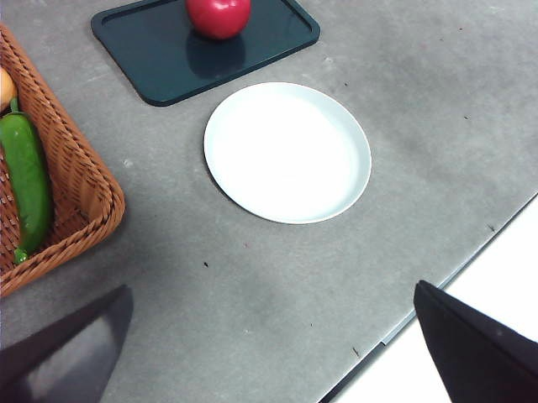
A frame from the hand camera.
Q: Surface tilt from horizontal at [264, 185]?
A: Around 1°.
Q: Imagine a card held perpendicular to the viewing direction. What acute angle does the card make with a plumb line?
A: Around 61°.
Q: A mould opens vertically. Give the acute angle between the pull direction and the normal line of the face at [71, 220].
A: Around 4°.
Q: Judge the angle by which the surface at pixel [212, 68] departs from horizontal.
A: Around 1°.
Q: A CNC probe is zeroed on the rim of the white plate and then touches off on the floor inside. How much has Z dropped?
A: Around 14 millimetres.
